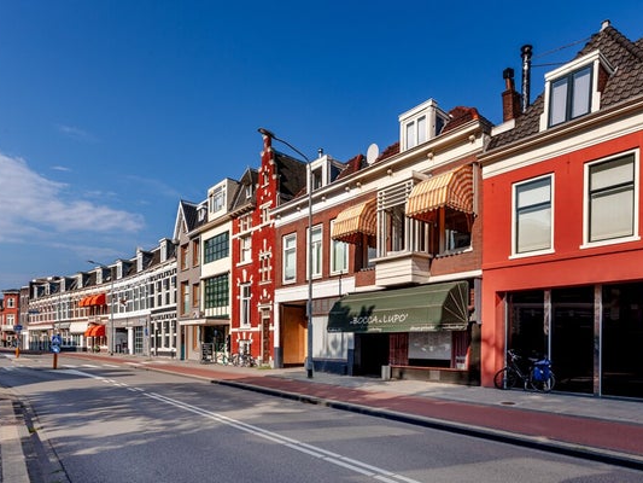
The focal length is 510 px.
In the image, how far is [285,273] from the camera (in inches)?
1113

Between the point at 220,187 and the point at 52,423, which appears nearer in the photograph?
the point at 52,423

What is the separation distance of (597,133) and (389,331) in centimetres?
962

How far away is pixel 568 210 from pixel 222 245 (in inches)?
1007

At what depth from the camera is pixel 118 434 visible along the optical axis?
1016 cm

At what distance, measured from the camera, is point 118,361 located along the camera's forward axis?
38.8 meters

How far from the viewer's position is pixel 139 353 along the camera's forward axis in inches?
2011

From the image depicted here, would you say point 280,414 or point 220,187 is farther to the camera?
point 220,187

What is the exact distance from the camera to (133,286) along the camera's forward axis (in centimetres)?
5271

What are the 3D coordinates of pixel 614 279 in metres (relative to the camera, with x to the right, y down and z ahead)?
(7.80, 1.01, 13.52)

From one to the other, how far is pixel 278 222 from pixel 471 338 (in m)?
14.7

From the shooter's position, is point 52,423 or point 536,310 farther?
point 536,310

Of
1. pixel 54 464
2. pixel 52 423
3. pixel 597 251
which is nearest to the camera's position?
pixel 54 464

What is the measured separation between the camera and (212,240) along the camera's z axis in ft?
124

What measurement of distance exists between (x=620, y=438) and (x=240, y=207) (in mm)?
26839

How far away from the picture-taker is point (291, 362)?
2839 cm

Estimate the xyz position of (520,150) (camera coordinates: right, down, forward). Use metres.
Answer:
(6.39, -2.93, 16.34)

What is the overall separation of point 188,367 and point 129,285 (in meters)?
26.5

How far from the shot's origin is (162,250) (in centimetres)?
4774

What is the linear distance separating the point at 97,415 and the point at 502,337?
12.1m

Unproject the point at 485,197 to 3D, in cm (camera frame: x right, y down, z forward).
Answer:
(563, -151, 1747)

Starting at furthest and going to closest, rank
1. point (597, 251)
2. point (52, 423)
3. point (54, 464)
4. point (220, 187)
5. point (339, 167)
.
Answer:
point (220, 187) > point (339, 167) > point (597, 251) > point (52, 423) > point (54, 464)

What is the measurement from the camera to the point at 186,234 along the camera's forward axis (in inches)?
1646
